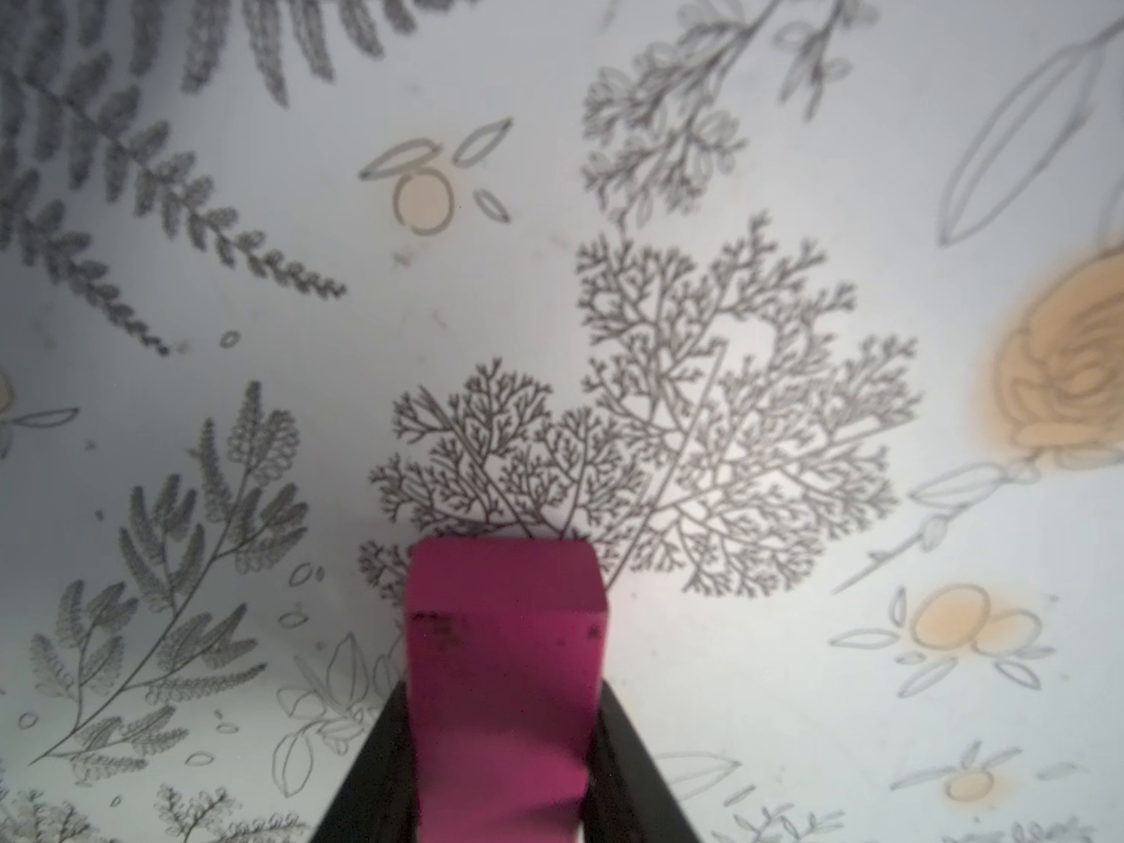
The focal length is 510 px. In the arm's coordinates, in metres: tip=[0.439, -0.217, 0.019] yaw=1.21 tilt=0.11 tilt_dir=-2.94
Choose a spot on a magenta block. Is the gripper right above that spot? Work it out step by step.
Magenta block: pixel (505, 616)
Where the gripper would land: (493, 703)
Offset right in the picture ≈ 0.002 m
Offset up in the picture ≈ 0.031 m
Picture right, in the arm's axes = (cos(yaw), sin(yaw)) = (cos(1.21), sin(1.21)) = (0.353, 0.936)
Picture up, in the arm's axes = (-sin(yaw), cos(yaw)) = (-0.936, 0.353)
Move = offset right · picture right + offset up · picture up = 0.002 · (0.353, 0.936) + 0.031 · (-0.936, 0.353) = (-0.028, 0.013) m
Target = tip + move = (0.439, -0.217) + (-0.028, 0.013) = (0.411, -0.204) m
Length of the move = √((-0.028)² + 0.013²) = 0.031 m
Lined up (within 0.02 m)? 0.031 ≥ 0.02, so no
